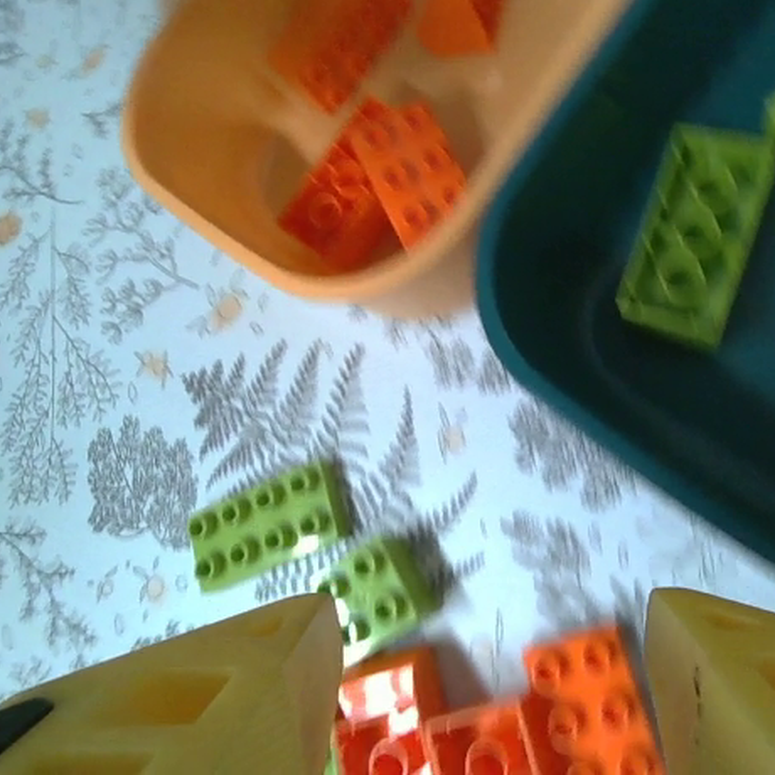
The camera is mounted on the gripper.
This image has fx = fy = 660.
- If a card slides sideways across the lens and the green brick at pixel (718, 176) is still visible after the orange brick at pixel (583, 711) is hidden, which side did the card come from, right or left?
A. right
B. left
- B. left
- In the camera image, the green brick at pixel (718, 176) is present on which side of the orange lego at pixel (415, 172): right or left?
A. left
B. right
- B. right
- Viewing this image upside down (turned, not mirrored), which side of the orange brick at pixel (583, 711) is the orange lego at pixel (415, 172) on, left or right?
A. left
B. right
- B. right
